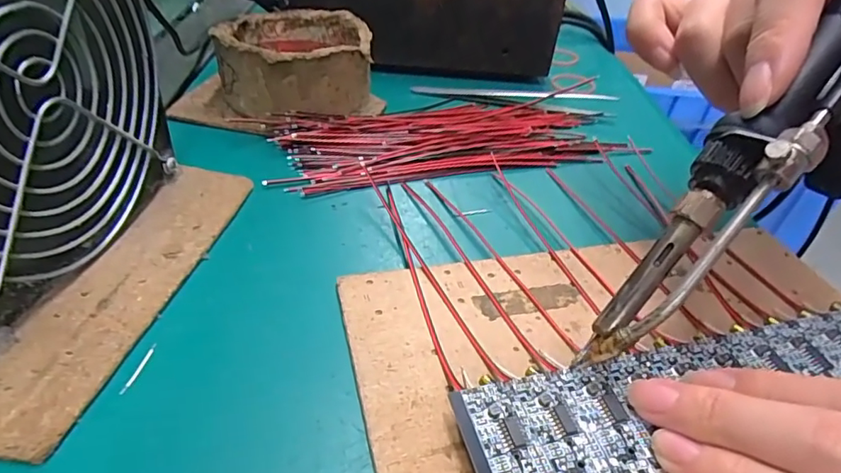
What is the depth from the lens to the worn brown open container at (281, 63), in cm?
29.4
